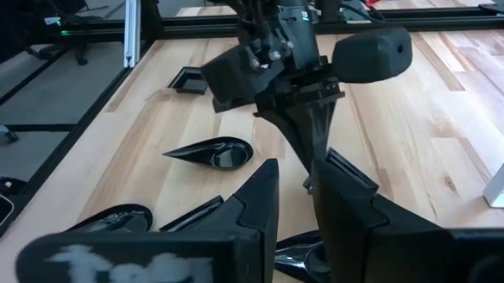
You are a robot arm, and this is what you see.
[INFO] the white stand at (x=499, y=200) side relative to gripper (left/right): Right.
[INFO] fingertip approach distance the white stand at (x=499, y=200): 13 centimeters.
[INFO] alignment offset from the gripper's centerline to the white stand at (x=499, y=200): Right 21 centimeters, down 11 centimeters.
